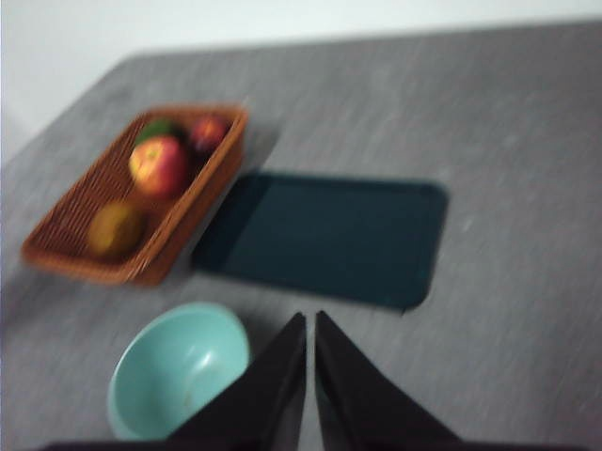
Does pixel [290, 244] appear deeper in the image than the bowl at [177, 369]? yes
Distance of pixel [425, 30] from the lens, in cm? Close to 68.2 cm.
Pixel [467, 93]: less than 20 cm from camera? no
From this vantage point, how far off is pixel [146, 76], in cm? 86.4 cm, roughly.
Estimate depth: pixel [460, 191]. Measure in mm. About 454 mm from the camera.
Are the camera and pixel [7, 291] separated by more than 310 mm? yes
